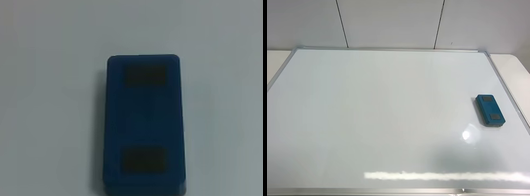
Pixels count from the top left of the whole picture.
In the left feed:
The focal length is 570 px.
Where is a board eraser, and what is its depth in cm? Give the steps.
Pixel: (145, 129)
Edges: (104, 127), (183, 127)
Apparent span = 183 − 104 = 79 px
Real span ≈ 5.3 cm
Depth = focal length × real span ÷ apparent span = 570 × 5.3 ÷ 79 = 38.2 cm
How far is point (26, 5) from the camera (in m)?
0.498
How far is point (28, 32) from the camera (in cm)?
48.2
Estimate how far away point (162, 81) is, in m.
0.405
